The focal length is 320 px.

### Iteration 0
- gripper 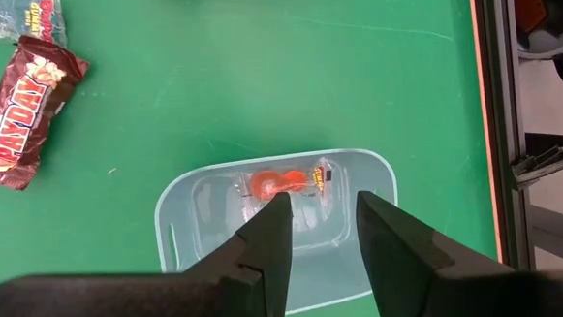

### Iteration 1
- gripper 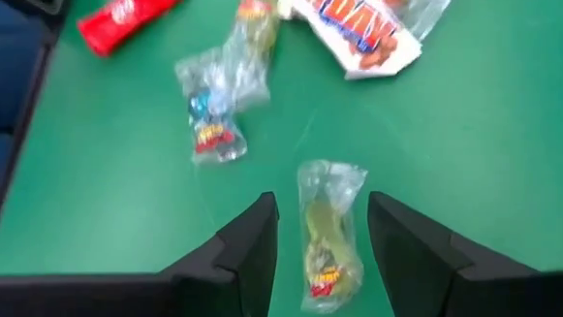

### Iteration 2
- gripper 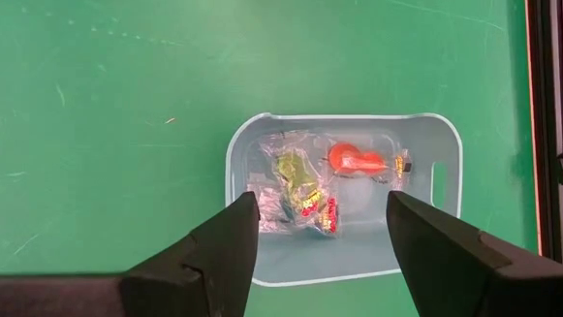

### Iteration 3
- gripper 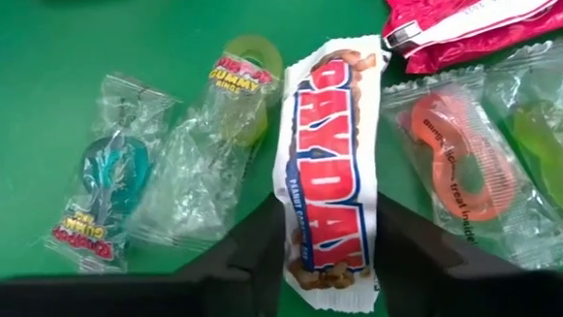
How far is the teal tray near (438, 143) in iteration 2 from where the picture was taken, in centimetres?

Its depth is about 21.6 centimeters.

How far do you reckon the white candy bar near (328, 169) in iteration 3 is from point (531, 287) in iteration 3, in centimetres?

They're about 5.3 centimeters apart.

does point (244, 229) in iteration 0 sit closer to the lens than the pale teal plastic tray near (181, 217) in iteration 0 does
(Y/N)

Y

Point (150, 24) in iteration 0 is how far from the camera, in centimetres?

Somewhere near 22.1 centimeters.

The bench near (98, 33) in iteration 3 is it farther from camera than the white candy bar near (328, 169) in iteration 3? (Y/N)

Y

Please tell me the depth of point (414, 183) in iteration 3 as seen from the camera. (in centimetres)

Roughly 11.2 centimeters from the viewpoint.

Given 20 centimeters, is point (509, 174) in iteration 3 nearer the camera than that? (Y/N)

Y

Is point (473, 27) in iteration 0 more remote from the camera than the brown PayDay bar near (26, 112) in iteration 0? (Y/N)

Y

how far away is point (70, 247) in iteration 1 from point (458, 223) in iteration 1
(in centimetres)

Roughly 24.0 centimeters.

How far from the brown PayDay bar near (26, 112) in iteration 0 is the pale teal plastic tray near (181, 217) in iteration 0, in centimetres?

Somewhere around 11.3 centimeters.

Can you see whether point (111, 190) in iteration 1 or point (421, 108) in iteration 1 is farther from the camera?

I think point (111, 190) in iteration 1.

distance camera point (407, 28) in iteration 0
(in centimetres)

That's 25.8 centimeters.

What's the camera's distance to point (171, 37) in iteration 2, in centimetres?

That's 22.1 centimeters.

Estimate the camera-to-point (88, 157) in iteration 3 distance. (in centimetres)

It's about 12.3 centimeters away.

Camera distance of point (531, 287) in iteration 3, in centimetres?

Somewhere near 3.9 centimeters.

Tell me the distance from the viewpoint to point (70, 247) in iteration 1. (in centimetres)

I'd say 21.5 centimeters.

